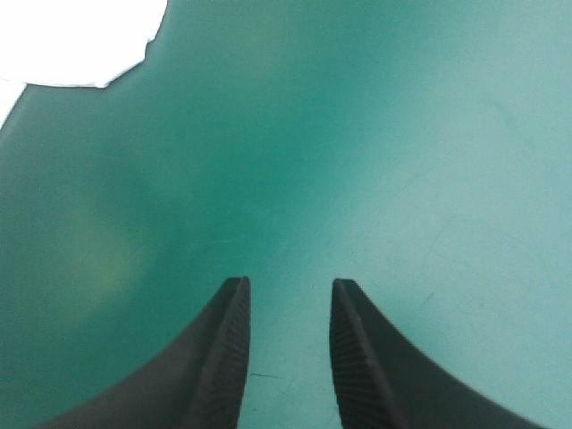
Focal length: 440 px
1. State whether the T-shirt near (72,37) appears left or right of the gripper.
left
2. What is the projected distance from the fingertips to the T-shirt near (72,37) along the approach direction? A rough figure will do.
about 15 in
